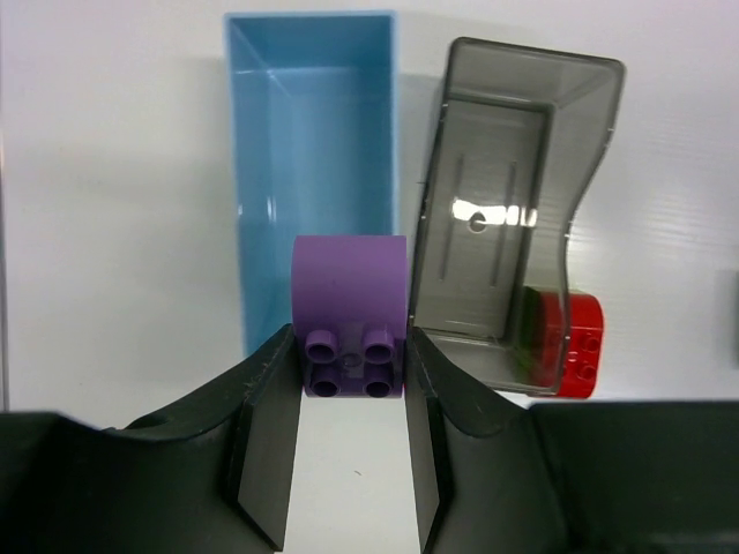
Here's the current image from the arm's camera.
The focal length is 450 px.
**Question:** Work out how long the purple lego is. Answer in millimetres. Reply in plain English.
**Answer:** 49 mm, roughly.

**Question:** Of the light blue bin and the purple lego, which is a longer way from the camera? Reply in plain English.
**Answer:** It's the light blue bin.

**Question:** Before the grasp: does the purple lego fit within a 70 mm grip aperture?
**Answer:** Yes.

